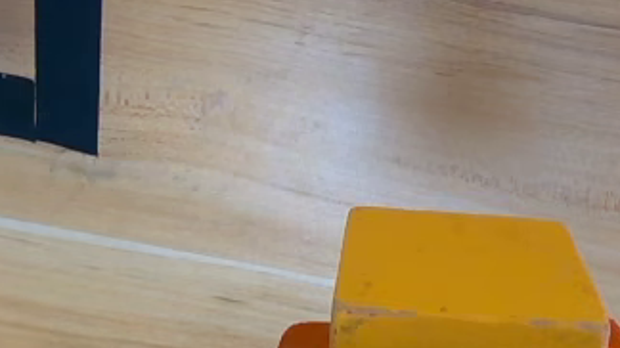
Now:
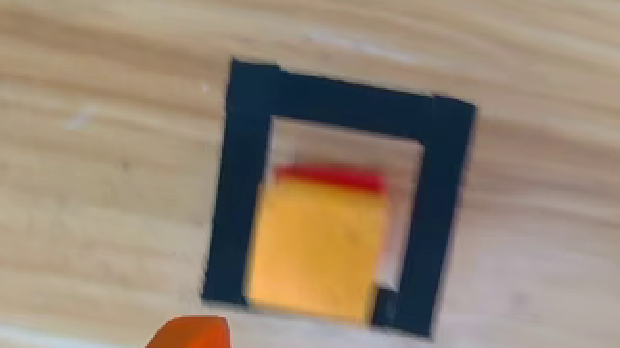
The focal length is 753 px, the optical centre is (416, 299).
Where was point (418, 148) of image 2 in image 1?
out of view
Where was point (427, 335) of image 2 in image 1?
[92, 148]
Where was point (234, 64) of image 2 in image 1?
out of view
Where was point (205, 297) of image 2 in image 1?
out of view
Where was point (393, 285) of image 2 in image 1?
[29, 76]
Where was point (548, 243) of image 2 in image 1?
[235, 15]
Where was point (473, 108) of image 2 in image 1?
out of view
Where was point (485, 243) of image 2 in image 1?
[145, 14]
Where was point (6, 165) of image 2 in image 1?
out of view
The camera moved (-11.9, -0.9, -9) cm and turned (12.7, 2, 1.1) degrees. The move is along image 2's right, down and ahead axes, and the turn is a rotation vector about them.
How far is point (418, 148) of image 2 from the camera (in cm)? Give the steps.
In image 1: out of view, so can't triangulate
Depth: about 31.3 cm
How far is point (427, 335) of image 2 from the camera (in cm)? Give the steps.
In image 1: (92, 148)
Lens distortion: small
Without the rotation = (92, 148) rotated by (-12.7, -2, -1.1) degrees = (65, 322)
Disparity in x = 65 - 427 = -362 px
Pixels from centre = 65 - 416 = -351 px
Depth = (focal length * move right - pixels from centre * move ahead) / disparity = (753 * (-11.9) - (-351) * (-9)) / (-362) = (-8960.7 - 3159) / (-362) = -12119.7 / (-362) = 33.5 cm
